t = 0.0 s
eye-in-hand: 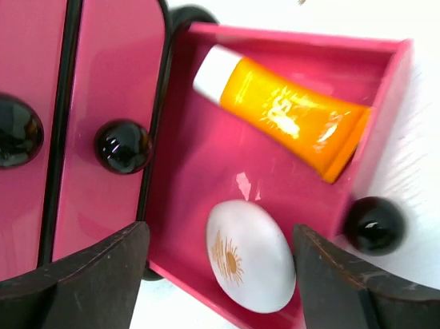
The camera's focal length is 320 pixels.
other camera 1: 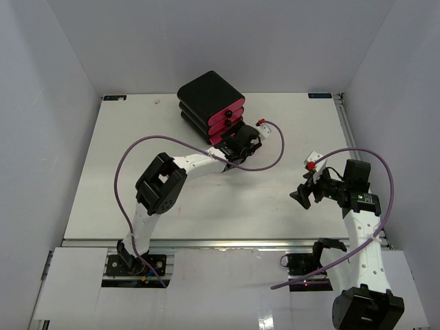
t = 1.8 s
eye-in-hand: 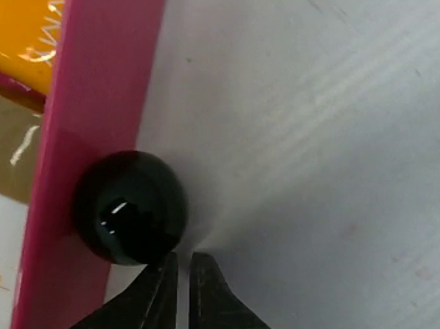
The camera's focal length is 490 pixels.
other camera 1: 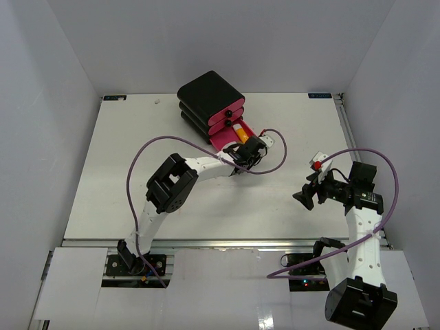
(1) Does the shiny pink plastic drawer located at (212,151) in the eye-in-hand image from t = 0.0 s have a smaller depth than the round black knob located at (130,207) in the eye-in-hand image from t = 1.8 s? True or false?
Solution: False.
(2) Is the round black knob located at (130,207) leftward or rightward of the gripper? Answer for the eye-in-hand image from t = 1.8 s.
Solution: Left.
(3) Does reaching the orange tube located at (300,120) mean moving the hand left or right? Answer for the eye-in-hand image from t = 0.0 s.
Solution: Right.
